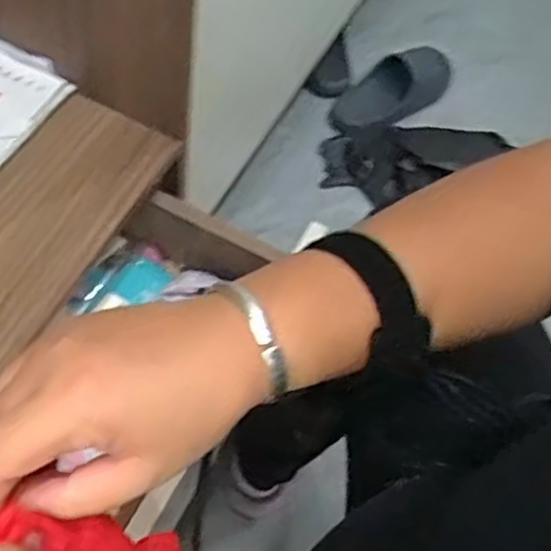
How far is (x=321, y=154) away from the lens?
1276 millimetres

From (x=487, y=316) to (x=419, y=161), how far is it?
92.3 cm

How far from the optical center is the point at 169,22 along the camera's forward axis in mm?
704

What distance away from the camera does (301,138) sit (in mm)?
1284

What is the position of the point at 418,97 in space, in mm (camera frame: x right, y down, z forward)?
(261, -328, 1362)

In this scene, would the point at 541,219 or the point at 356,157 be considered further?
the point at 356,157

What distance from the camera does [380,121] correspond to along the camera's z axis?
1356 millimetres

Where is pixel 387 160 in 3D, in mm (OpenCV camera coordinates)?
(192, -198, 1262)

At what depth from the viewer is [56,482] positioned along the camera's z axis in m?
0.273

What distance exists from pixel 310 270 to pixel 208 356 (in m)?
0.069

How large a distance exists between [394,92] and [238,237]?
711 millimetres

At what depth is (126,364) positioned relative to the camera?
0.853 feet

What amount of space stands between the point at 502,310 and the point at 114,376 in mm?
199

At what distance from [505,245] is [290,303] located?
11.5 centimetres

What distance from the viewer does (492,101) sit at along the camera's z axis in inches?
64.49

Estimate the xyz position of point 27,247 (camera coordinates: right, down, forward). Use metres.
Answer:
(-0.245, -0.028, 0.661)

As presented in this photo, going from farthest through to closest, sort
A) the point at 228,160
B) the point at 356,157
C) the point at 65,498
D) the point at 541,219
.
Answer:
the point at 356,157, the point at 228,160, the point at 541,219, the point at 65,498

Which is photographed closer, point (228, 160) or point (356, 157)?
point (228, 160)

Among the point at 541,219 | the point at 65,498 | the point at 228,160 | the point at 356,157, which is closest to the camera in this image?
the point at 65,498

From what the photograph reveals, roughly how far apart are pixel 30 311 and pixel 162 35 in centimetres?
31.6

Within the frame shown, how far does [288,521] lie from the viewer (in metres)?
0.911

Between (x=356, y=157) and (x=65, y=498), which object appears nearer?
(x=65, y=498)

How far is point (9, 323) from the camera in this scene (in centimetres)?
62.1
